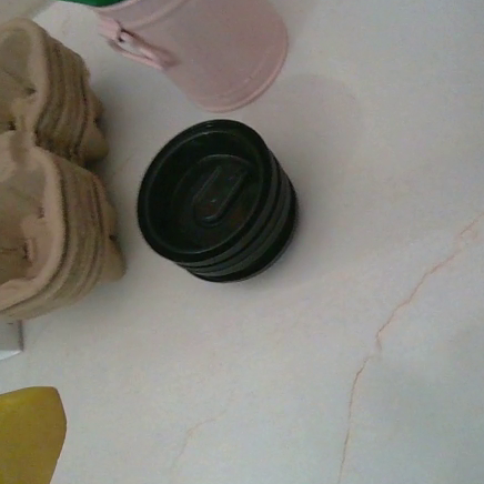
1. If you start at the pulp cup carriers seen at (19, 209) and move toward the pink cup seen at (221, 43) in the picture, do you go down or up?
up
2. Compared with the pink cup seen at (221, 43), is the pulp cup carriers seen at (19, 209) further right or left in the photo?
left
3. moving the gripper 20 inches forward: do the fingertips end up past the pulp cup carriers seen at (19, 209)?
yes
